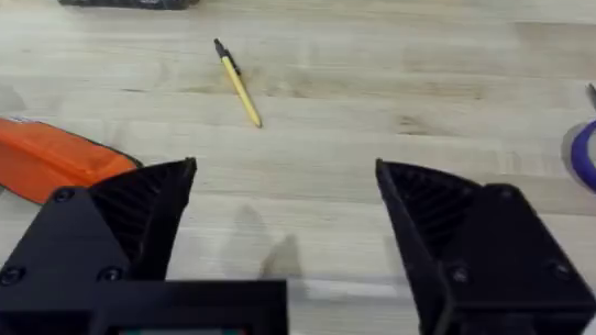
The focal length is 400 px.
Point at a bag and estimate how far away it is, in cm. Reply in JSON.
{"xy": [30, 154], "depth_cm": 43.2}
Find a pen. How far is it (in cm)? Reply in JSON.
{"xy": [239, 85], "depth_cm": 53.4}
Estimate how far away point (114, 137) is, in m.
0.519
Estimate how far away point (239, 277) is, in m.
0.449
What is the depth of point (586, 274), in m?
0.438
